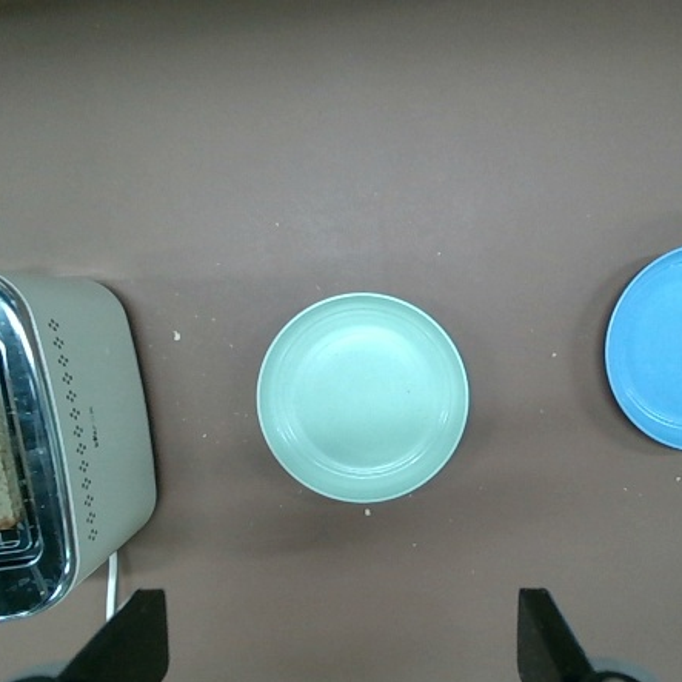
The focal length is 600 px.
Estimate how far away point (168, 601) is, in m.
0.606
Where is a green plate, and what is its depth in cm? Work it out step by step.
Pixel: (362, 384)
Edges: (257, 397), (467, 397)
Size in the image = 467 - 257 = 210 px
True size ≈ 19.8 cm
Distance = focal length · true size / size in the image = 600 · 19.8 / 210 = 56.6 cm
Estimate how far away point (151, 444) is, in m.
0.578
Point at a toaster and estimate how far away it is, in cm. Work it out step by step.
Pixel: (54, 342)
Edges: (20, 274), (20, 616)
Size in the image = 616 - 274 = 342 px
True size ≈ 24.3 cm
Distance = focal length · true size / size in the image = 600 · 24.3 / 342 = 42.6 cm
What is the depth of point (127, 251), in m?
0.569
